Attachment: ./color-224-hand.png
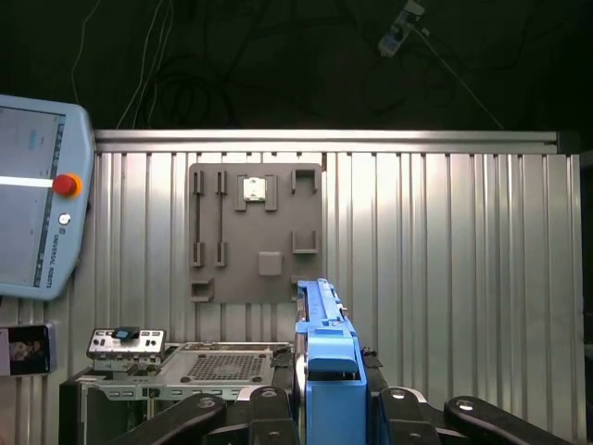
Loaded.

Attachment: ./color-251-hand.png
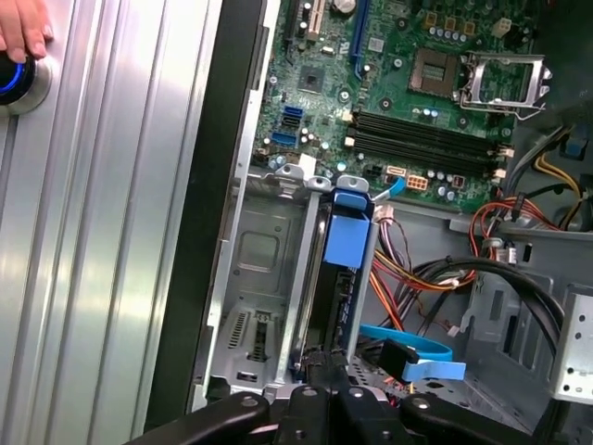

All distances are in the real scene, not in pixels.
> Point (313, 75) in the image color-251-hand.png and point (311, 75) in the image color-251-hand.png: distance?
0.002 m
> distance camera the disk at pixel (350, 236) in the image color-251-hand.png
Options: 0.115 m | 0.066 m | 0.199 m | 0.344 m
0.199 m
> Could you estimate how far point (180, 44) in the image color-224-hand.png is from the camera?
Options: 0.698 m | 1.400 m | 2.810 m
1.400 m
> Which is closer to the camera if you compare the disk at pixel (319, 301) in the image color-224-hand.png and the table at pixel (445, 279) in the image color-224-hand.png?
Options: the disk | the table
the disk
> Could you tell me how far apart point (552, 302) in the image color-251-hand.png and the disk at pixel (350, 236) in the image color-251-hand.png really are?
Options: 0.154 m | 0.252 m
0.154 m
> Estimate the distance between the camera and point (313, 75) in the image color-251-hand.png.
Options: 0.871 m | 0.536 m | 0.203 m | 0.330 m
0.330 m
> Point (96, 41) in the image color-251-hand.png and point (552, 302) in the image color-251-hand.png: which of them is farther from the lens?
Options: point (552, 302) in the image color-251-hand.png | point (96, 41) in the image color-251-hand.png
point (96, 41) in the image color-251-hand.png
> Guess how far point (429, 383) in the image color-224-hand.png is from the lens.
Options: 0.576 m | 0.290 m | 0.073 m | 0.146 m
0.576 m
